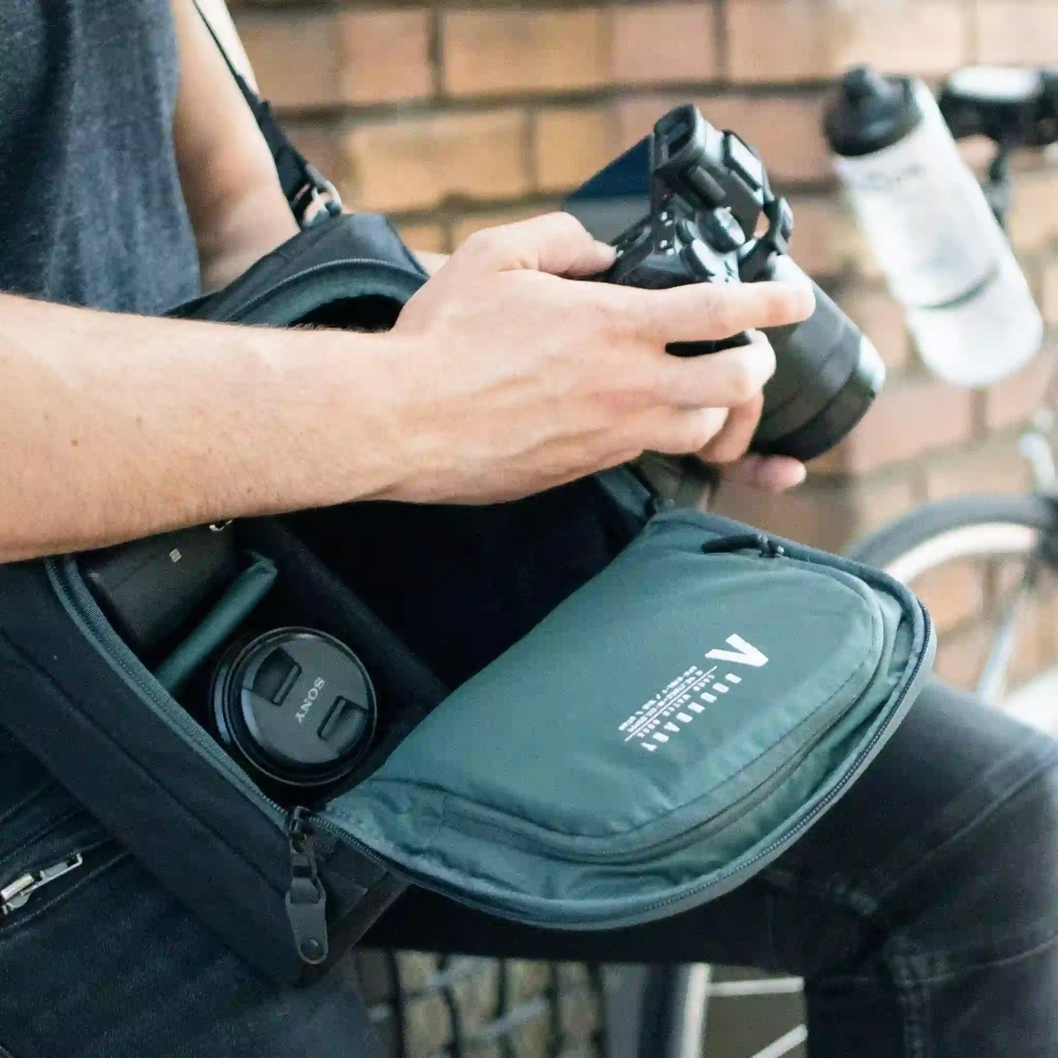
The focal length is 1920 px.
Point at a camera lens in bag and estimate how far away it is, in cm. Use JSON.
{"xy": [294, 706], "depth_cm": 73.6}
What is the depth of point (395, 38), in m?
1.19
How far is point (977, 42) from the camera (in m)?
1.39
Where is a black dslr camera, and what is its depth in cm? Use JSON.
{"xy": [730, 248], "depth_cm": 79.1}
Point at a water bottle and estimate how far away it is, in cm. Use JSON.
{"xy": [931, 229], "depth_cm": 111.3}
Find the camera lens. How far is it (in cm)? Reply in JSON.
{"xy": [817, 380], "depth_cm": 84.1}
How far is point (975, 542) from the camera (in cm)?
131.9
